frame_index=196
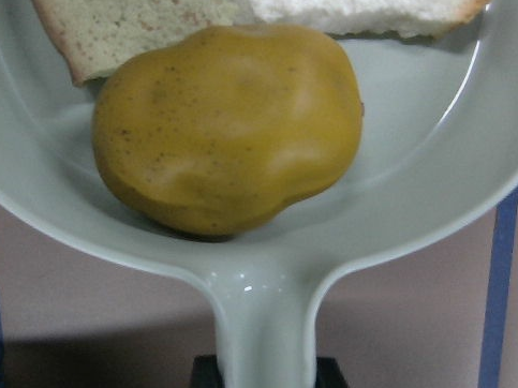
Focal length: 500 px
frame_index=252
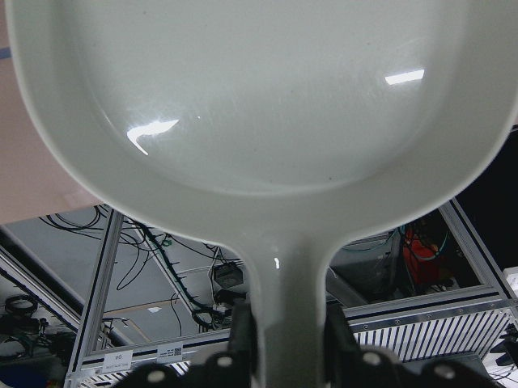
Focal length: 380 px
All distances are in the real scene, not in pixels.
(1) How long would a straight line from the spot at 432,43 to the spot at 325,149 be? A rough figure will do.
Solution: 3in
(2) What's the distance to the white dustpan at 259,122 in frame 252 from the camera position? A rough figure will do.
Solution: 8in
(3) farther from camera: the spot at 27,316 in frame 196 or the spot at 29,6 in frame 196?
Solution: The spot at 27,316 in frame 196
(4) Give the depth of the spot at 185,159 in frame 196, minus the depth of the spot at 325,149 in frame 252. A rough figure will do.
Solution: -2in
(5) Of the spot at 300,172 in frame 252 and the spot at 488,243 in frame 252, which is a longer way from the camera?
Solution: The spot at 488,243 in frame 252
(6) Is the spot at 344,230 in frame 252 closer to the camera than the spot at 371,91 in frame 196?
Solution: Yes
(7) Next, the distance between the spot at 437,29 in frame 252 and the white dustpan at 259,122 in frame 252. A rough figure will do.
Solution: 4in
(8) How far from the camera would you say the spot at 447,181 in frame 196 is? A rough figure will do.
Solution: 7in
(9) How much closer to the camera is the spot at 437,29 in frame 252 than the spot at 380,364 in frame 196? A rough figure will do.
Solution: 2in
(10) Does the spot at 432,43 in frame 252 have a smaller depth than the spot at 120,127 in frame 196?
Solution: No
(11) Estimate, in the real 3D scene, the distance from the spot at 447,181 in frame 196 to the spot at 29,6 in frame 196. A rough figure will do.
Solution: 6in
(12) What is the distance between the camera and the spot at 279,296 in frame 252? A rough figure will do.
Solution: 6in
